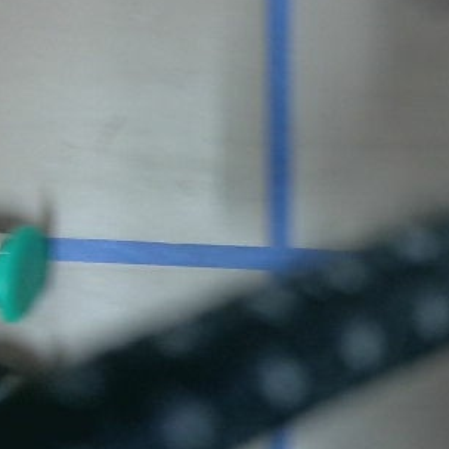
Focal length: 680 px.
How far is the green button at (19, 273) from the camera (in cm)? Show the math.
Physical span ≈ 3.5 cm
Endpoints: (19, 228), (19, 319)
Span in the image = 319 − 228 = 91 px
Distance = focal length × physical span / span in the image = 680 × 3.5 / 91 = 26.2 cm
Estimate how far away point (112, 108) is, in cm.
28.2
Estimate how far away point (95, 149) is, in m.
0.284
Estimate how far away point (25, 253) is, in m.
0.267
